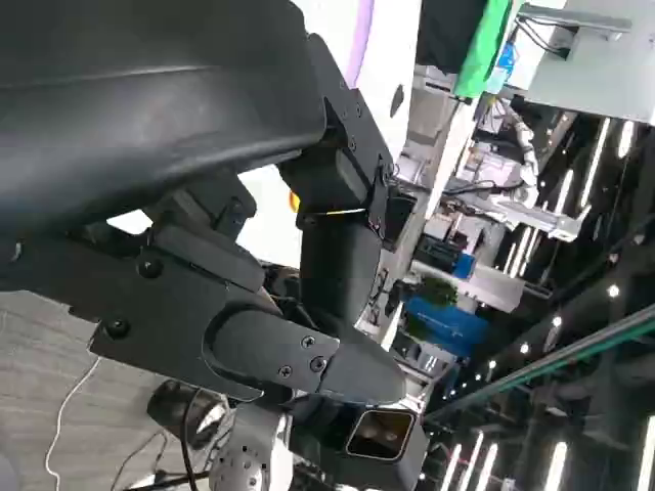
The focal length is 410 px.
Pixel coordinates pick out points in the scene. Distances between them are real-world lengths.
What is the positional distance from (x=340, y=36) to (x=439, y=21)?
63.2 centimetres

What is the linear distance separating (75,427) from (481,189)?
2101mm

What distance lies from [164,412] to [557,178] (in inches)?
188.34

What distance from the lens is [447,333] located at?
493.3 cm

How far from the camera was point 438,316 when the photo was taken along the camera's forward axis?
4.954 metres

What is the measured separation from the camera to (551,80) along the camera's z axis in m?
1.255

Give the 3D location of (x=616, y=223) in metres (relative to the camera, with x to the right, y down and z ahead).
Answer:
(2.741, -0.229, 3.856)

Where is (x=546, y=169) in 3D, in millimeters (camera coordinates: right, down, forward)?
(2552, -937, 4801)

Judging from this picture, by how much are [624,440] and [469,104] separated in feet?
9.475

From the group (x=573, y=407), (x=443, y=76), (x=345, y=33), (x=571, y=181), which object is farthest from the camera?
(x=571, y=181)

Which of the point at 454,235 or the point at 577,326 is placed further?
the point at 454,235

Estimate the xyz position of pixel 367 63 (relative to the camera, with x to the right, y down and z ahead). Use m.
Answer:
(0.043, -0.226, 0.493)

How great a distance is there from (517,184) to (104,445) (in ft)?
7.299

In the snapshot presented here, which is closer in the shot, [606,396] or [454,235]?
[606,396]

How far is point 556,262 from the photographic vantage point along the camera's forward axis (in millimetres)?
4548

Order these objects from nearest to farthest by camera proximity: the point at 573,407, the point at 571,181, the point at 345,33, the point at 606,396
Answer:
the point at 345,33, the point at 606,396, the point at 573,407, the point at 571,181

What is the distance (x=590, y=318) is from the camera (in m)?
3.616

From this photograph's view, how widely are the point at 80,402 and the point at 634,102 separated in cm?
197.2

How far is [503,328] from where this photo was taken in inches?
185.49

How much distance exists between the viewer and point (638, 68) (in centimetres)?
119.5

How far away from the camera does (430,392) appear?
5026 mm

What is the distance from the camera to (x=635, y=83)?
1.180 m

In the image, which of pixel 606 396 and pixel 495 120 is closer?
pixel 495 120
